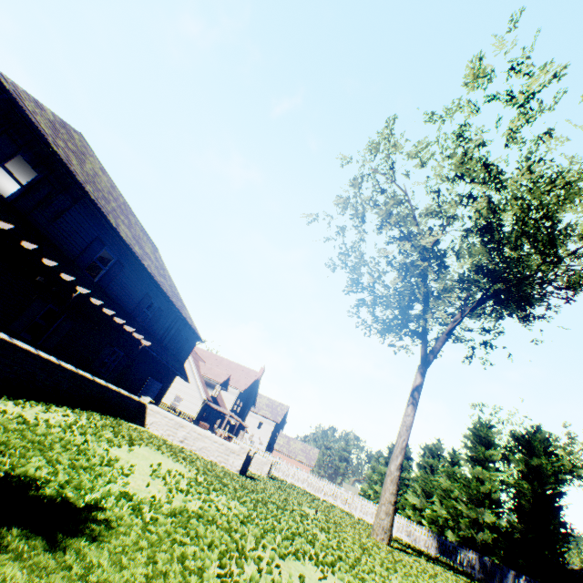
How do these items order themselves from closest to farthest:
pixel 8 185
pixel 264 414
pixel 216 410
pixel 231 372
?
pixel 8 185 < pixel 216 410 < pixel 231 372 < pixel 264 414

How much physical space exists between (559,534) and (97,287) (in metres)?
34.1

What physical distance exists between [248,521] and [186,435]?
7.21m

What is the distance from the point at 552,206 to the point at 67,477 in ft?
64.2

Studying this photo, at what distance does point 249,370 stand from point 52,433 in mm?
41994

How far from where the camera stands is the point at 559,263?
624 inches

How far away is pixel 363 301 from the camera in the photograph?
691 inches

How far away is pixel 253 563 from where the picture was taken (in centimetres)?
446

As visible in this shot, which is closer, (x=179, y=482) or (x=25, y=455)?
(x=25, y=455)

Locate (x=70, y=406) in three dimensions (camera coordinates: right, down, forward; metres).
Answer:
(-6.46, 3.37, 8.52)

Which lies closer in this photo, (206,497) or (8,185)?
(206,497)

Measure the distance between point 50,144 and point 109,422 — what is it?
10.1m

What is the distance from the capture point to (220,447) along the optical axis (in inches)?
468

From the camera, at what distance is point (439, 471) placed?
35.2 m

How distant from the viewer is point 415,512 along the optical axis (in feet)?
117

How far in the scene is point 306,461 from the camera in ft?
227

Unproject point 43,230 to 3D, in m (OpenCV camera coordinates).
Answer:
(-9.89, -2.41, 11.62)

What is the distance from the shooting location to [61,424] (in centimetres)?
668

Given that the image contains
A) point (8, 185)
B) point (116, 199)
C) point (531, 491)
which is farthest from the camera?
point (531, 491)

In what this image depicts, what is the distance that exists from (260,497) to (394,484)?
304 inches

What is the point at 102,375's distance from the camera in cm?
1670

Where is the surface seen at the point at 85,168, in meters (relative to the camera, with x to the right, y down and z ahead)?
(-9.77, -5.80, 13.80)

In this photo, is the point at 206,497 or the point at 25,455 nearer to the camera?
the point at 25,455
